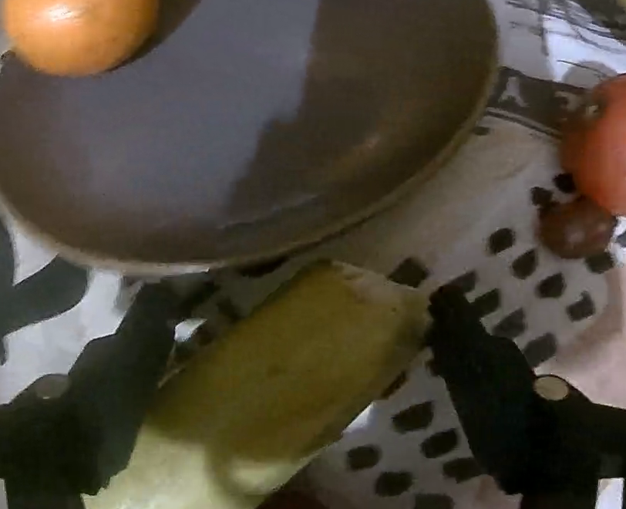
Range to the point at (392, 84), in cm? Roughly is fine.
Looks like 15 centimeters.
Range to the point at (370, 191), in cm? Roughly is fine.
Looks like 12 centimeters.
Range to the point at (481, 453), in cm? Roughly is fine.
Looks like 8 centimeters.
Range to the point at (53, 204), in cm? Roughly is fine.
Looks like 13 centimeters.
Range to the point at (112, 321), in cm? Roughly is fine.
Looks like 13 centimeters.
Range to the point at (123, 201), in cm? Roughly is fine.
Looks like 14 centimeters.
